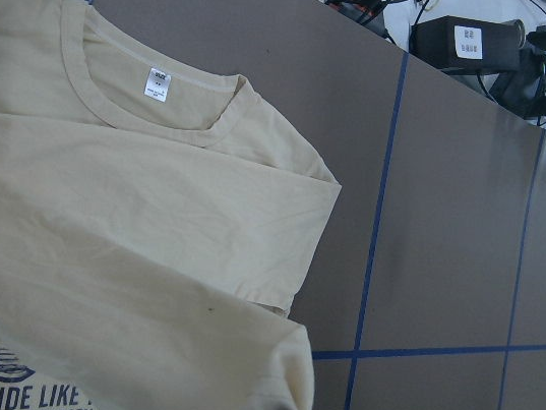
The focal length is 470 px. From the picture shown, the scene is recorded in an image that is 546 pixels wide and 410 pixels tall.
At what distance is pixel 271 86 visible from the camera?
50.3 centimetres

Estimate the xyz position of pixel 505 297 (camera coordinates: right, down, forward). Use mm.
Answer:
(408, 162, 838)

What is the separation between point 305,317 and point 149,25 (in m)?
0.353

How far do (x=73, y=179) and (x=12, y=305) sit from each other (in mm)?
156

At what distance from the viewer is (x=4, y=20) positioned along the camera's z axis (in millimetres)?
347

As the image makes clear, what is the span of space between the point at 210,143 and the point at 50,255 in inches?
8.77

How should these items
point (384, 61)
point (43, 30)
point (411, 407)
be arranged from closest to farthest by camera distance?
point (43, 30)
point (384, 61)
point (411, 407)

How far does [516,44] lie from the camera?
34.50 inches

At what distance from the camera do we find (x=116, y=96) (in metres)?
0.403

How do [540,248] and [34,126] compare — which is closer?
[34,126]

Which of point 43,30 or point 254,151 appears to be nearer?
point 43,30

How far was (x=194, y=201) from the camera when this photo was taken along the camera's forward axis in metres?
0.454

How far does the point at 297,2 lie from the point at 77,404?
45.0 centimetres

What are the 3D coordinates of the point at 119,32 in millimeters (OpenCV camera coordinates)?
(-132, -148, 401)

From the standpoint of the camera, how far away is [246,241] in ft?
1.608

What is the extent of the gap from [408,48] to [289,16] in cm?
34.2

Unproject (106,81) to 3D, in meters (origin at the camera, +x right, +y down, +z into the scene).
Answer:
(-0.141, -0.104, 0.397)

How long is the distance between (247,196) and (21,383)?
0.841 feet

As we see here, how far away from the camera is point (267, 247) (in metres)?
0.506

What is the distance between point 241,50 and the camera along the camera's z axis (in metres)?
0.477

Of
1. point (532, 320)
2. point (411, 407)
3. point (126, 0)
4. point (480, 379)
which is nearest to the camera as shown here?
point (126, 0)

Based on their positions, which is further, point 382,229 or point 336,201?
point 382,229

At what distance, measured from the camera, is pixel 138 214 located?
1.381 ft
